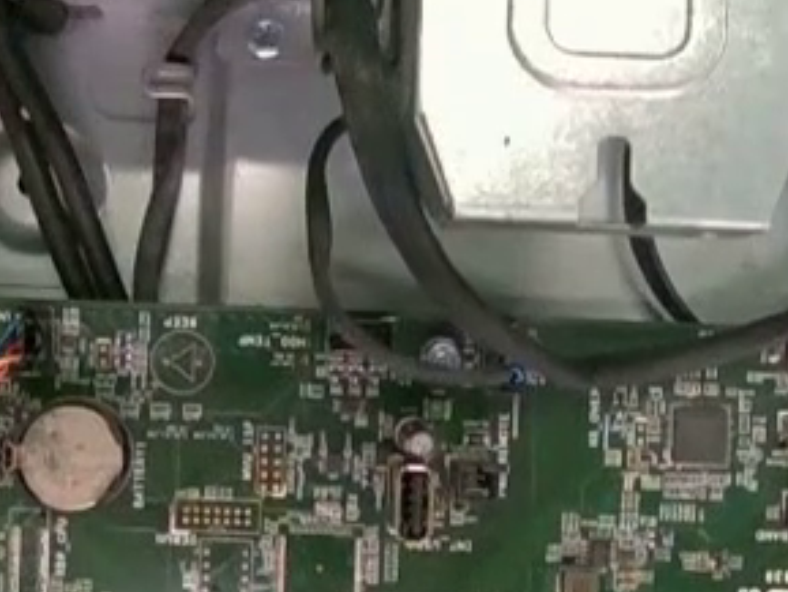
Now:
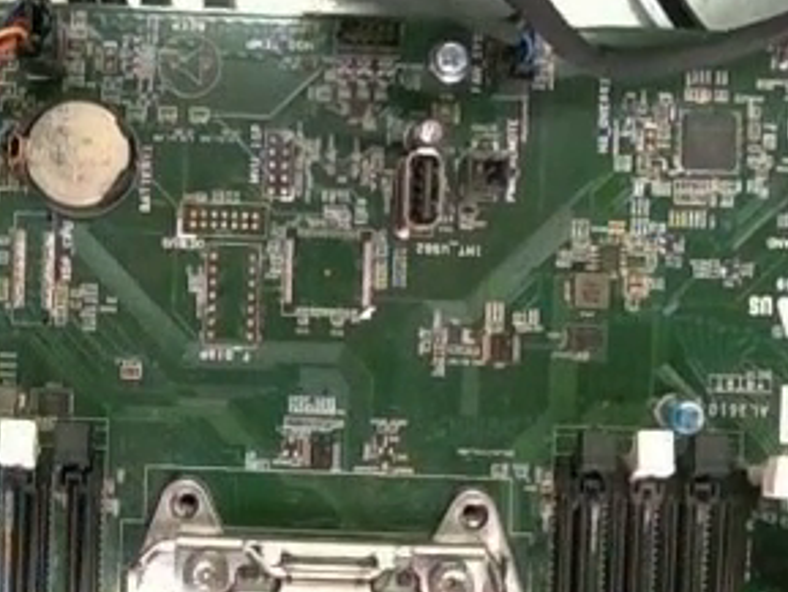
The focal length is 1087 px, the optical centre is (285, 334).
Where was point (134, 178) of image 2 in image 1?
[127, 477]
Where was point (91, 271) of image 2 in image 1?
[85, 566]
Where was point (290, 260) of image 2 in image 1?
[282, 556]
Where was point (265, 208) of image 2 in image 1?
[257, 504]
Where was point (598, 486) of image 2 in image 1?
out of view
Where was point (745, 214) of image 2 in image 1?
[734, 507]
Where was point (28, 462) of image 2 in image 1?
out of view
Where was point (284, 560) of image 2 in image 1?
out of view
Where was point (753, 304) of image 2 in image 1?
out of view
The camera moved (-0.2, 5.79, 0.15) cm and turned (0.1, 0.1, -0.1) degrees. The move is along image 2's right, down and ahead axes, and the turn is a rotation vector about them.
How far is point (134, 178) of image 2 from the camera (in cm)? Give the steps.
In image 1: (127, 477)
Lens distortion: small
With the camera's turn undone = (127, 477) rotated by (-0.1, -0.1, 0.1) degrees = (125, 479)
Parallax in y = 479 - 178 = 301 px
Pixels from centre = 479 - 334 = 145 px
Depth = (focal length * move down - pixels from centre * move ahead) / parallax = (1087 * 5.79 - 145 * 0.15) / 301 = (6293.73 - 21.75) / 301 = 6271.98 / 301 = 20.8 cm
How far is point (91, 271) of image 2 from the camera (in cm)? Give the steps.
In image 1: (85, 566)
Lens distortion: small
With the camera's turn undone = (85, 566) rotated by (-0.1, -0.1, 0.1) degrees = (83, 568)
Parallax in y = 568 - 271 = 297 px
Pixels from centre = 568 - 334 = 234 px
Depth = (focal length * move down - pixels from centre * move ahead) / parallax = (1087 * 5.79 - 234 * 0.15) / 297 = (6293.73 - 35.1) / 297 = 6258.63 / 297 = 21.1 cm
